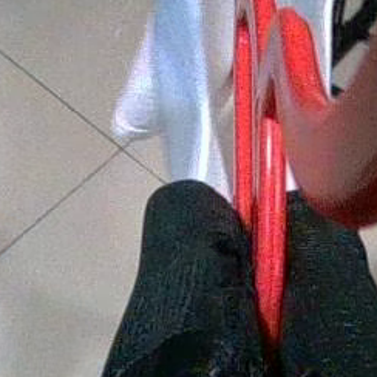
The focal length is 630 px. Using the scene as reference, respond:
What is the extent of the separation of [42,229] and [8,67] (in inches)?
13.97

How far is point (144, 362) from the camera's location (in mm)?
62

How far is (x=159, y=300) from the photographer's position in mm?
67

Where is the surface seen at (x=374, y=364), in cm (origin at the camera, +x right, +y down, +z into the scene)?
(1.8, 1.7, 6.1)

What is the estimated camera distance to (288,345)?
6.4 centimetres

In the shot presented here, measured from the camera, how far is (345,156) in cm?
6.5

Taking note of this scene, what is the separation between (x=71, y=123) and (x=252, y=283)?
3.323 ft

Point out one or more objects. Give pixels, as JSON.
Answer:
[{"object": "red hanger", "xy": [252, 82]}]

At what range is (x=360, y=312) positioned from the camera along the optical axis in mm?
66

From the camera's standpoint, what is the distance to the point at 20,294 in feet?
2.981

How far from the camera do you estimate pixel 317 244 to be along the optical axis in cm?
7.4

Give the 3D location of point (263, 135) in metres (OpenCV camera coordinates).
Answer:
(0.010, -0.007, 0.083)

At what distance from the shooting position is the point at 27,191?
0.995 m
